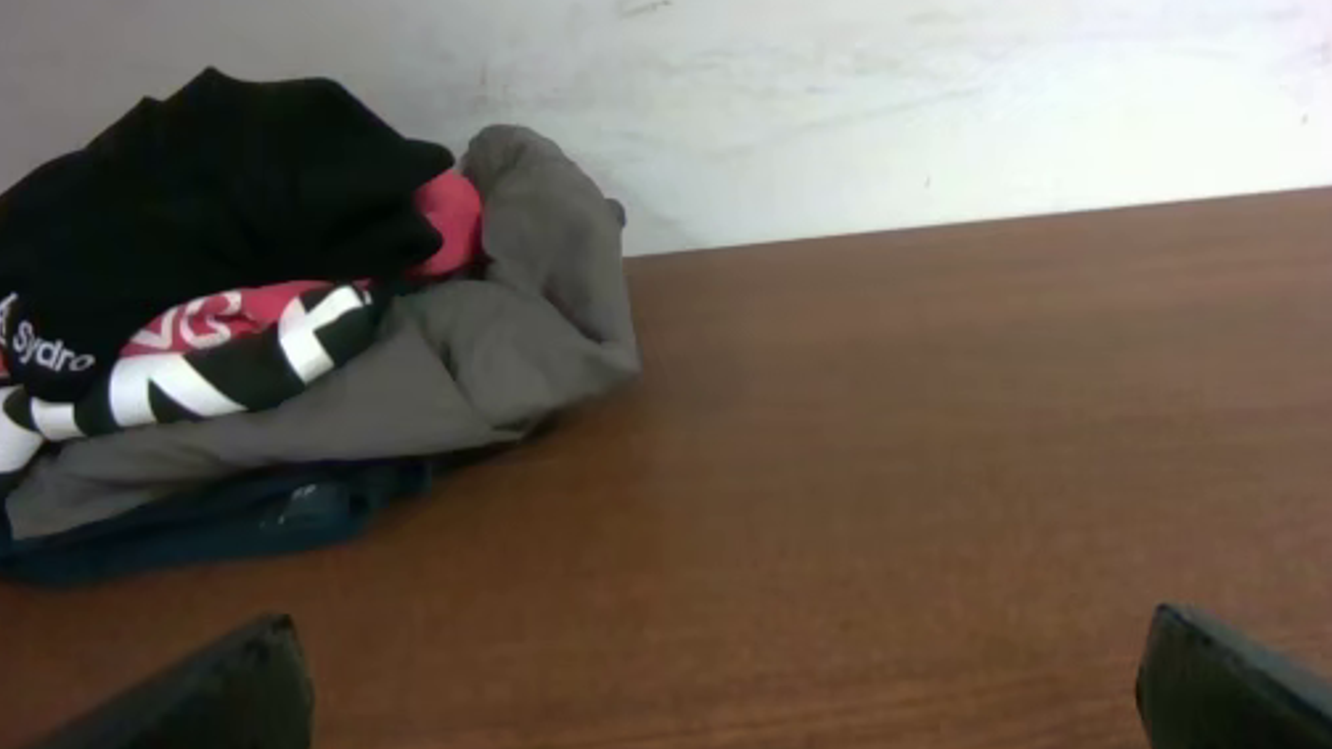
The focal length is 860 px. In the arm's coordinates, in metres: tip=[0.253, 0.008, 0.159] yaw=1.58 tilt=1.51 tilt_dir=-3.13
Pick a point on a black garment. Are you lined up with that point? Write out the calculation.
Black garment: at (242, 189)
Spot straight below the gripper: below the picture
Offset right in the picture ≈ -0.231 m
Offset up in the picture ≈ 0.316 m
Picture right, in the arm's axes = (cos(yaw), sin(yaw)) = (cos(1.58), sin(1.58)) = (-0.009, 1.000)
Picture up, in the arm's axes = (-sin(yaw), cos(yaw)) = (-1.000, -0.009)
Move = offset right × picture right + offset up × picture up = -0.231 × (-0.009, 1.000) + 0.316 × (-1.000, -0.009) = (-0.314, -0.234) m
Goal = tip + move = (0.253, 0.008) + (-0.314, -0.234) = (-0.061, -0.226) m
Length of the move = √((-0.314)² + (-0.234)²) = 0.392 m
Lined up (within 0.02 m)? 0.392 ≥ 0.02, so no
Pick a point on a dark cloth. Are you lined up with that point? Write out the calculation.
Dark cloth: at (300, 506)
Spot straight below the gripper: below the picture
Offset right in the picture ≈ -0.205 m
Offset up in the picture ≈ 0.229 m
Picture right, in the arm's axes = (cos(yaw), sin(yaw)) = (cos(1.58), sin(1.58)) = (-0.009, 1.000)
Picture up, in the arm's axes = (-sin(yaw), cos(yaw)) = (-1.000, -0.009)
Move = offset right × picture right + offset up × picture up = -0.205 × (-0.009, 1.000) + 0.229 × (-1.000, -0.009) = (-0.227, -0.207) m
Goal = tip + move = (0.253, 0.008) + (-0.227, -0.207) = (0.026, -0.199) m
Length of the move = √((-0.227)² + (-0.207)²) = 0.307 m
Lined up (within 0.02 m)? 0.307 ≥ 0.02, so no
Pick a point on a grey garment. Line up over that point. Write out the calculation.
Grey garment: at (501, 348)
Spot straight below the gripper: below the picture
Offset right in the picture ≈ -0.113 m
Offset up in the picture ≈ 0.269 m
Picture right, in the arm's axes = (cos(yaw), sin(yaw)) = (cos(1.58), sin(1.58)) = (-0.009, 1.000)
Picture up, in the arm's axes = (-sin(yaw), cos(yaw)) = (-1.000, -0.009)
Move = offset right × picture right + offset up × picture up = -0.113 × (-0.009, 1.000) + 0.269 × (-1.000, -0.009) = (-0.268, -0.115) m
Goal = tip + move = (0.253, 0.008) + (-0.268, -0.115) = (-0.015, -0.107) m
Length of the move = √((-0.268)² + (-0.115)²) = 0.292 m
Lined up already (within 0.02 m)? 0.292 ≥ 0.02, so no
